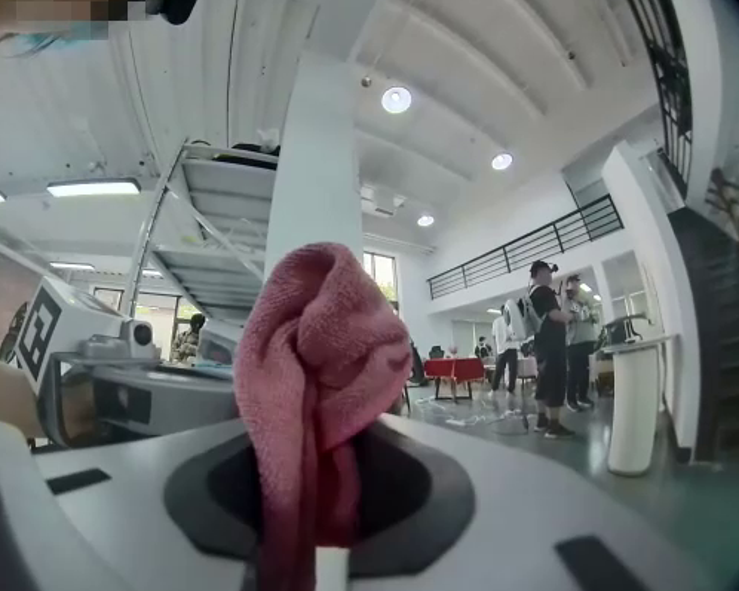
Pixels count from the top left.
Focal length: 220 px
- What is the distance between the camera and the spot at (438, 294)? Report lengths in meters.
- about 7.391 m
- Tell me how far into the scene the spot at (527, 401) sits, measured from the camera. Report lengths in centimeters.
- about 280.5 cm
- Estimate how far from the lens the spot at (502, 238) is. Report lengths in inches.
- about 227.0 in
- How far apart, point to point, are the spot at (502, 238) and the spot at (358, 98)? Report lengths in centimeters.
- about 491.3 cm
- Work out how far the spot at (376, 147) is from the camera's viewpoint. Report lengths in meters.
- about 4.930 m
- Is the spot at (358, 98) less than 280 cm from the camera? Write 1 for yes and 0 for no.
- 0
